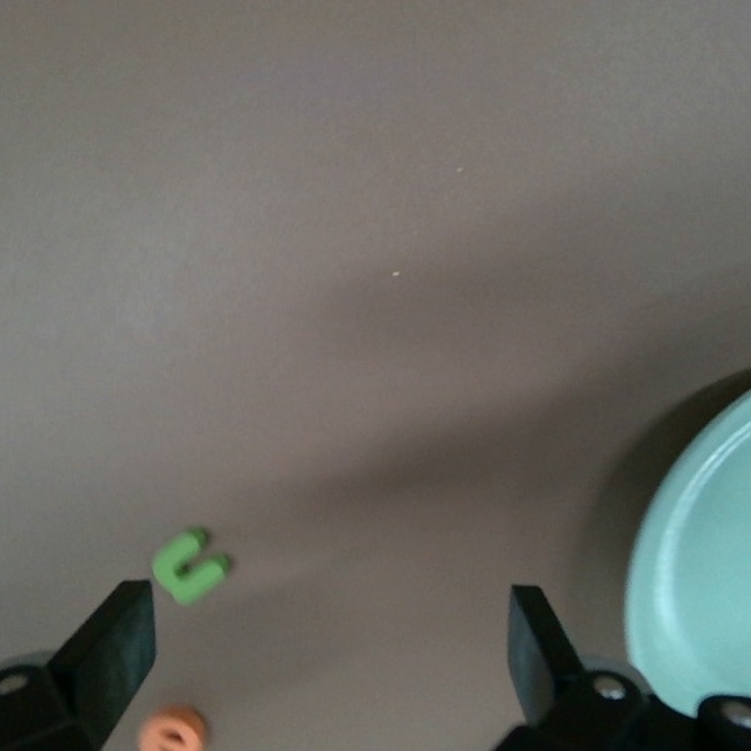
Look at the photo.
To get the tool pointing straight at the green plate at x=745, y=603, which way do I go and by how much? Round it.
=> 0.16 metres to the right; 0.04 metres down
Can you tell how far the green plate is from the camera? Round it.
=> about 0.25 metres
